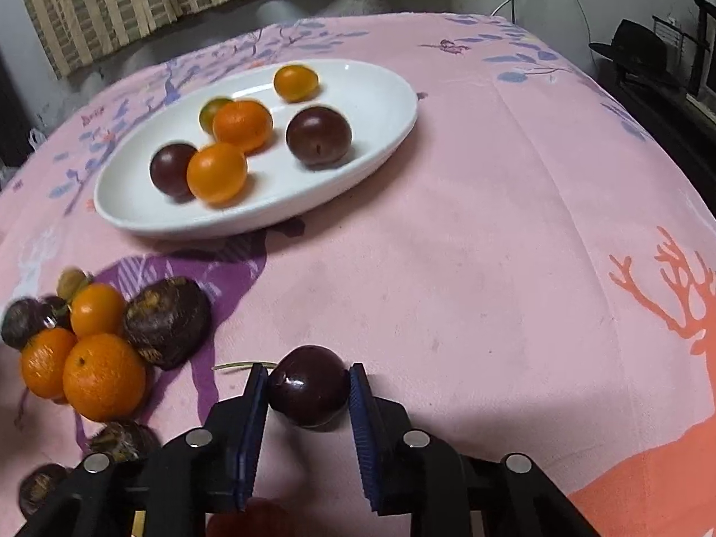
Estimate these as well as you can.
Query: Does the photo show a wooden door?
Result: no
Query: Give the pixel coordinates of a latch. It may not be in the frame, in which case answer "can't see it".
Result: can't see it
Query: Set the gripper width for the dark plum at pixel (310, 394): how wide is it? It may not be in the frame, in which case answer "can't see it".
Result: Approximately 28 mm.
Query: Point to the pink tablecloth. It may not be in the frame, in which case answer "can't see it".
Result: (503, 253)
